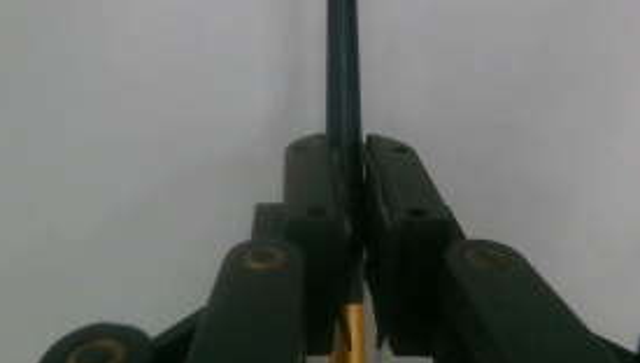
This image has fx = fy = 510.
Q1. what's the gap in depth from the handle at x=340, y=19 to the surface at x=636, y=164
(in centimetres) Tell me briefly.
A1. In this image, the surface at x=636, y=164 is behind the handle at x=340, y=19 by roughly 3.9cm.

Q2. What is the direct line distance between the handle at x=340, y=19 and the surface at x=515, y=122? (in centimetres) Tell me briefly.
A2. The estimated distance from the surface at x=515, y=122 to the handle at x=340, y=19 is 6.0cm.

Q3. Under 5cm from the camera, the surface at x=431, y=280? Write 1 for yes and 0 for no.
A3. 0

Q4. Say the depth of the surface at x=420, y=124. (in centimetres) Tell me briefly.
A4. The distance from the camera to the surface at x=420, y=124 is 12.7cm.

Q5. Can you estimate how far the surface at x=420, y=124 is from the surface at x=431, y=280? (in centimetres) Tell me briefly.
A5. The surface at x=431, y=280 and the surface at x=420, y=124 sit about 6.0cm from each other.

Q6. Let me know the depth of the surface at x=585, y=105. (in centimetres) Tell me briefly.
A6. The range from the camera to the surface at x=585, y=105 is 13.3cm.

